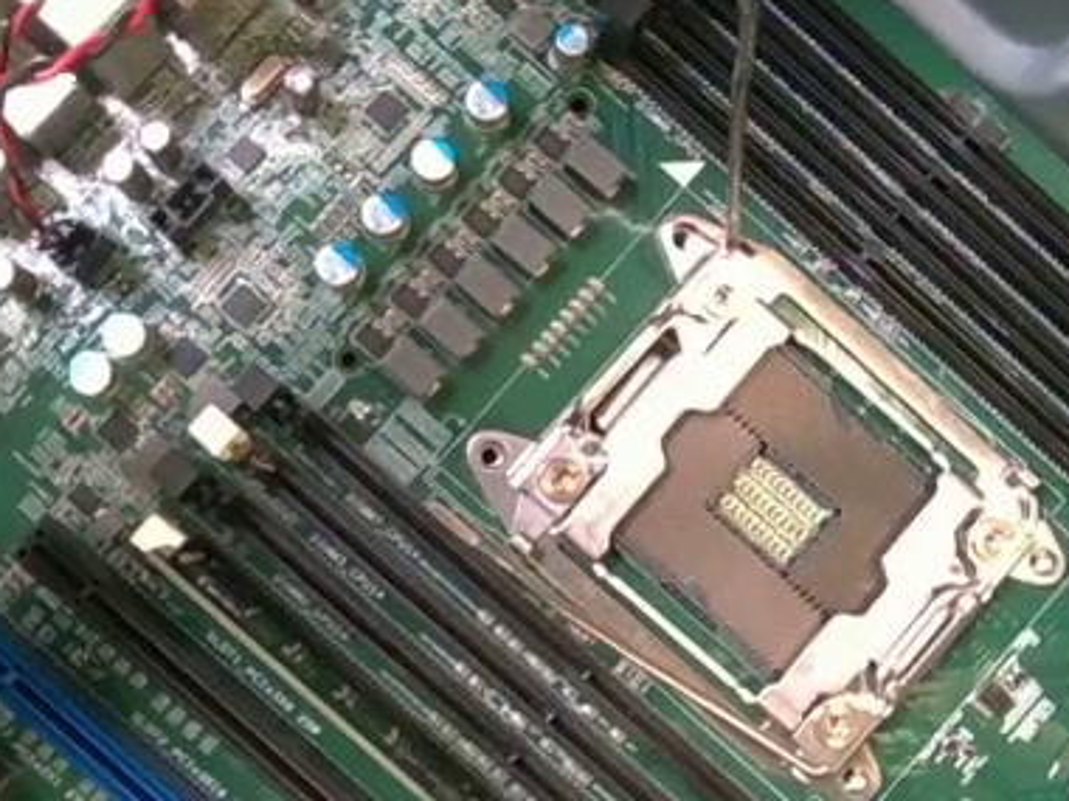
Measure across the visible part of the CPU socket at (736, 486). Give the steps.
Actual size: about 8.4 cm
Edge pixels: (602, 372), (938, 659)
Size in the image = sqrt((938 - 602)^2 + (659 - 372)^2) = 442 px
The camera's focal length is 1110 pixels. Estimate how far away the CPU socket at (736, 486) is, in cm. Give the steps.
Distance from the camera = focal length * actual size / size in the image = 1110 * 8.4 / 442 = 21.1 cm
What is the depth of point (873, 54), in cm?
21.2
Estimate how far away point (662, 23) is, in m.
0.210
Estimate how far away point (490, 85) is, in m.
0.206
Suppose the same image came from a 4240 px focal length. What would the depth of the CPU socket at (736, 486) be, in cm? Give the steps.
Distance from the camera = focal length * actual size / size in the image = 4240 * 8.4 / 442 = 80.6 cm
